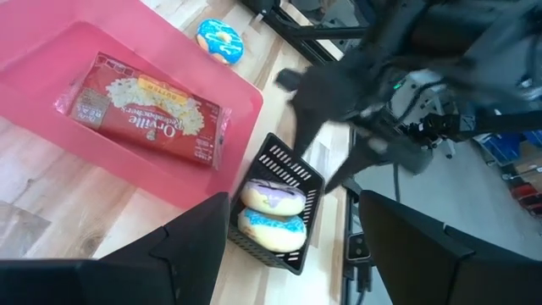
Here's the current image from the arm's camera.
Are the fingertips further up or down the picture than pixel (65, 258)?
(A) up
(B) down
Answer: A
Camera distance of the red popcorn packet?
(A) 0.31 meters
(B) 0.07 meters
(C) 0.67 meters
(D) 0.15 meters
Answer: A
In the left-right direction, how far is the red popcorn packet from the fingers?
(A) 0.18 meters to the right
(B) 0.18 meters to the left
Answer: B
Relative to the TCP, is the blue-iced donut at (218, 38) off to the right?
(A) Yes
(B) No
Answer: B
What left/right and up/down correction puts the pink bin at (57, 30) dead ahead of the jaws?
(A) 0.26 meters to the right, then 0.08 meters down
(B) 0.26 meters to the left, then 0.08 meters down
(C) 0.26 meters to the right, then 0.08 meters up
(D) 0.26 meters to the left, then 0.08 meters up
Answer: D
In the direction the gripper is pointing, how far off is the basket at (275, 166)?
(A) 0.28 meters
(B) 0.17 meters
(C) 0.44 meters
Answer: A
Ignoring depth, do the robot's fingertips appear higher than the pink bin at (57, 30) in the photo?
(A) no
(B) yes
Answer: A
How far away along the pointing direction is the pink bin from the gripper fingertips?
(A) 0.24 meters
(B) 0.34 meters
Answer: A
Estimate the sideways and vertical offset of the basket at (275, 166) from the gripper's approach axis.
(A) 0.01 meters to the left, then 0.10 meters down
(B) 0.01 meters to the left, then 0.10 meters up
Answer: A
